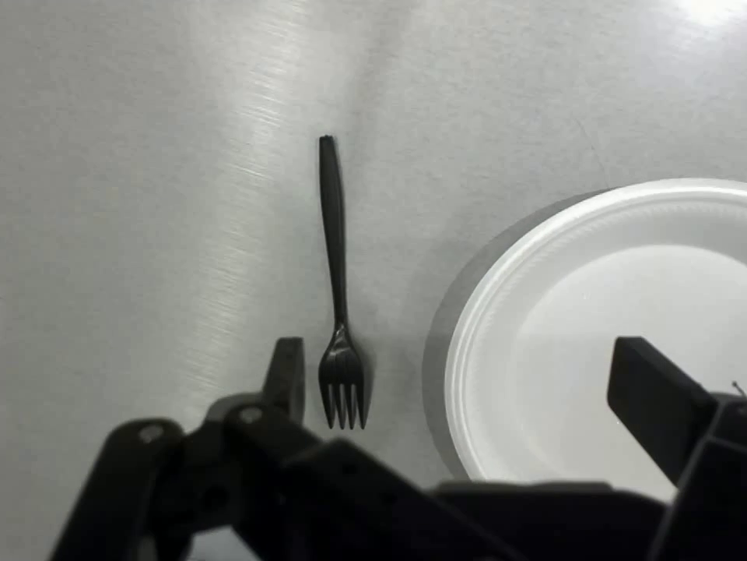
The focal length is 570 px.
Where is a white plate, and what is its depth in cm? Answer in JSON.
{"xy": [689, 263], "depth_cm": 30.2}
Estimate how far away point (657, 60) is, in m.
0.282
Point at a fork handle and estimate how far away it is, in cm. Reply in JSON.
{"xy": [330, 181], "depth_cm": 31.4}
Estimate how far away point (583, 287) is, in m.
0.314
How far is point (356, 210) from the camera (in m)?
0.322
